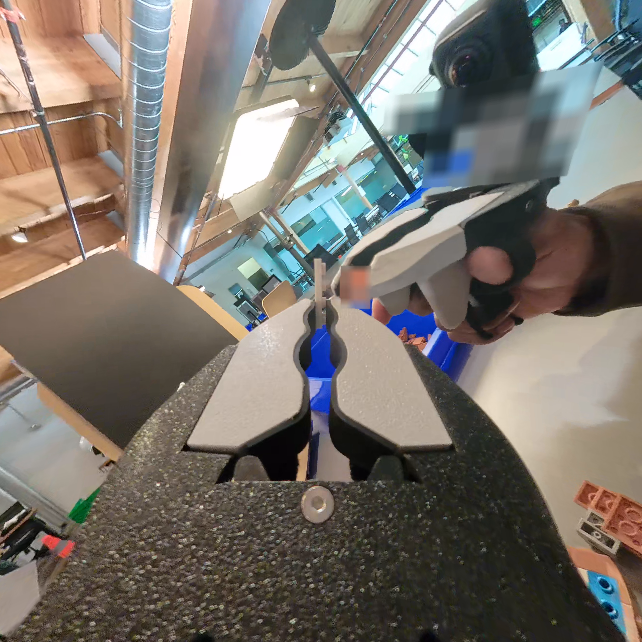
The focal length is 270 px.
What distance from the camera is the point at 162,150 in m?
2.910

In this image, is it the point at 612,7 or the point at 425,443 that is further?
the point at 612,7

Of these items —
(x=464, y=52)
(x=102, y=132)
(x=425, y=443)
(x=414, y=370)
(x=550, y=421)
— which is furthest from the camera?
(x=102, y=132)

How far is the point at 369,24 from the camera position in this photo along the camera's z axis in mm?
4760

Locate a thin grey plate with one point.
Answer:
(319, 288)

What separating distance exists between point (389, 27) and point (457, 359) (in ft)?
22.244

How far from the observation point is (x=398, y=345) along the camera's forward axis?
0.095m

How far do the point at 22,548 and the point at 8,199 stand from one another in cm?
442.4

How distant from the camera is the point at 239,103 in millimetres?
3811

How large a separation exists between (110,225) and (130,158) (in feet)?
7.102

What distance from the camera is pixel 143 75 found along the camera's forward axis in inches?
71.39

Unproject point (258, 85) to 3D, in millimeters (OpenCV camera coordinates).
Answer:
(-774, -2940, 3362)

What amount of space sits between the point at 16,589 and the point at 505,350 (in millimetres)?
4568

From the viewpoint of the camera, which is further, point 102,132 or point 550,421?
point 102,132

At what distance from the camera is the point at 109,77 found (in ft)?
7.122

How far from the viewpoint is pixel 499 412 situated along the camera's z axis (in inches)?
10.19

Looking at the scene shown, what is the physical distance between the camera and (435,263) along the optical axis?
4.95 inches

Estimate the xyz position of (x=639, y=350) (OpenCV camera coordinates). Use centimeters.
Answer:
(25.9, 2.4, 21.9)
